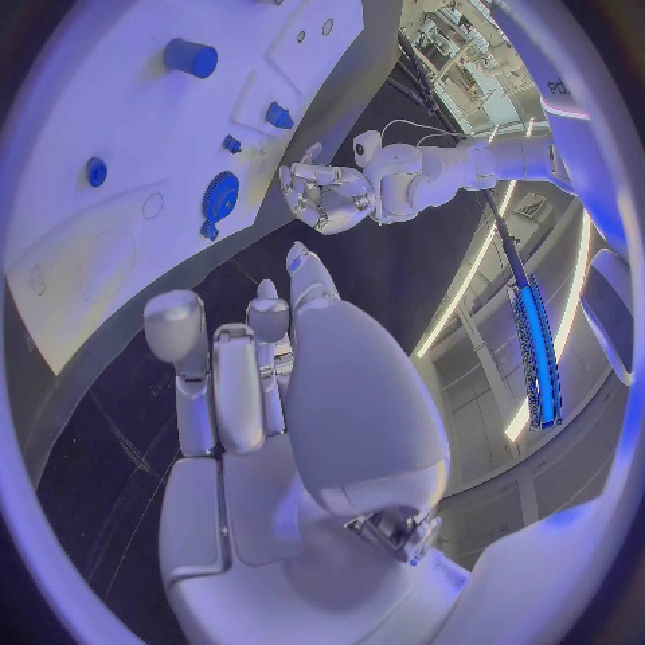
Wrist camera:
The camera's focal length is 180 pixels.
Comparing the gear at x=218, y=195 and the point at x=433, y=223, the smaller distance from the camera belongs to the gear at x=218, y=195.
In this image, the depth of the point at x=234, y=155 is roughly 0.182 m.
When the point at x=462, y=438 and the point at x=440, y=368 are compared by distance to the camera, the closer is the point at x=462, y=438.
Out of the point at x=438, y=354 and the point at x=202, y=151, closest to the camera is the point at x=202, y=151.
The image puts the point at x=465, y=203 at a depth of 0.969 m.
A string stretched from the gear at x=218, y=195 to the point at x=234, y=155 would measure 0.048 m.
